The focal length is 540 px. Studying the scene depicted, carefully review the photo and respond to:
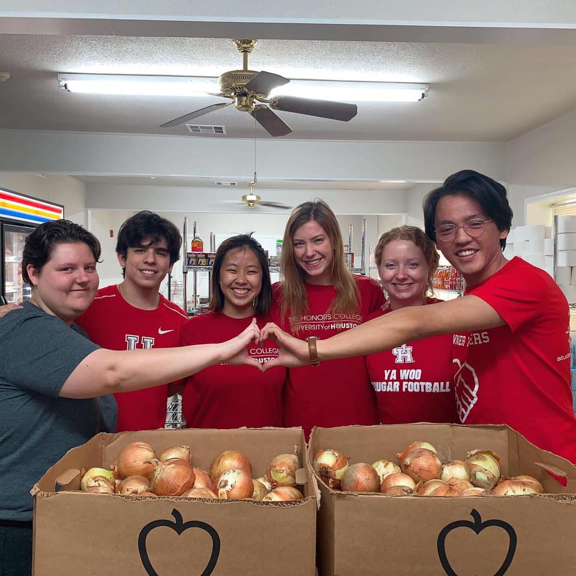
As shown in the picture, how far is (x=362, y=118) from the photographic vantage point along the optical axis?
19.0ft

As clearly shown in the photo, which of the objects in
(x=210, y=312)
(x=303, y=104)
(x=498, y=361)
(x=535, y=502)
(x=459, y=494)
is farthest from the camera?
(x=303, y=104)

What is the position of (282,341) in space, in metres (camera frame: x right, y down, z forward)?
(-0.02, 0.15, 1.47)

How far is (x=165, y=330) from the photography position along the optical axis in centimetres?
222

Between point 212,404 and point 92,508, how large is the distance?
3.92 feet

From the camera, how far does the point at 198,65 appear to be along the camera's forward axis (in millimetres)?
4410

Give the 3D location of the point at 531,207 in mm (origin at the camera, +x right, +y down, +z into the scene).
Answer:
(2838, -934, 6242)

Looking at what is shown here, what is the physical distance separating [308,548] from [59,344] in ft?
2.34

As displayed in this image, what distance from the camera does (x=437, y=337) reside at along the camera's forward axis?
6.33 feet

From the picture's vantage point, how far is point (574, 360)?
349 cm

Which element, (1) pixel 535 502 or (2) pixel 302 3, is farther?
(2) pixel 302 3

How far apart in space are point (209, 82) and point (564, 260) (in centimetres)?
343

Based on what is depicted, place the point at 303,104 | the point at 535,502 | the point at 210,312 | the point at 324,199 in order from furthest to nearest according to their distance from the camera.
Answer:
the point at 324,199
the point at 303,104
the point at 210,312
the point at 535,502

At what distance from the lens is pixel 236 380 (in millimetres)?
2045

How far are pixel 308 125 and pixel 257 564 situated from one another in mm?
5780

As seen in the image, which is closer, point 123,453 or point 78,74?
point 123,453

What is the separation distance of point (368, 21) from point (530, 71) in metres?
2.61

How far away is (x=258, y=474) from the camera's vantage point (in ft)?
4.08

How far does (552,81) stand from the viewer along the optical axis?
4629 mm

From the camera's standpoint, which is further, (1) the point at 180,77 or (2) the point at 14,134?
(2) the point at 14,134

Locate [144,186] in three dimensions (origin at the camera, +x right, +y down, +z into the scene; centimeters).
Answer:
(-272, -193, 1016)

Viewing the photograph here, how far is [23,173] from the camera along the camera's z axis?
680 centimetres

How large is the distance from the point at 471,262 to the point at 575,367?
2416 millimetres
